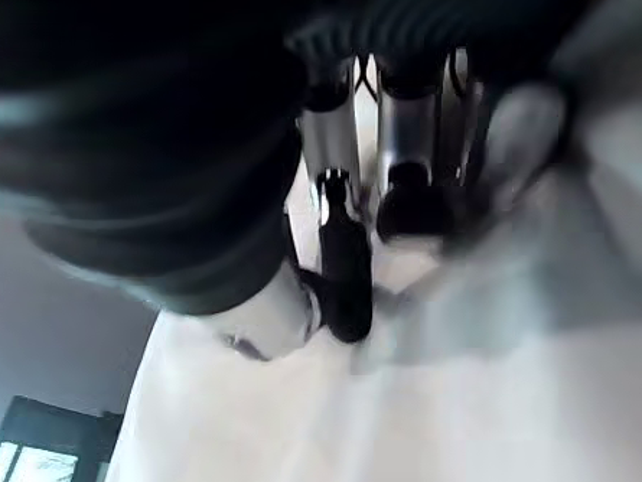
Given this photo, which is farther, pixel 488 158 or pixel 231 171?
pixel 488 158

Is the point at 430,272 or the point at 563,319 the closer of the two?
the point at 563,319

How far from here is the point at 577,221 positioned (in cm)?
8.8

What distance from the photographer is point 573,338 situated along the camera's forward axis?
8.0 cm

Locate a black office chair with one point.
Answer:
(29,478)

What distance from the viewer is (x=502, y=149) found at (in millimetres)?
96

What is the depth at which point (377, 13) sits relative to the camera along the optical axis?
0.073 metres

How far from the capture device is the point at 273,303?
0.098 m

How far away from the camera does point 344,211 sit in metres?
0.129

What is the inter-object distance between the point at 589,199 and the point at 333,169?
6.4cm

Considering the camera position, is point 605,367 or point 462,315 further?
point 462,315

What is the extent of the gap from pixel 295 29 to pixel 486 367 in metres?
0.072

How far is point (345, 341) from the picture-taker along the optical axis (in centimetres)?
13.3

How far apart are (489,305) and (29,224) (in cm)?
8.3

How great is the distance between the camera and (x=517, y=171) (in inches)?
3.86

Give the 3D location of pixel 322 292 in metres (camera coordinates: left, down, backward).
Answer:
(-0.001, 0.015, -0.130)

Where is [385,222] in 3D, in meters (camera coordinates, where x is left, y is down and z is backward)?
(-0.016, -0.004, -0.112)

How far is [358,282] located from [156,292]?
0.208 ft
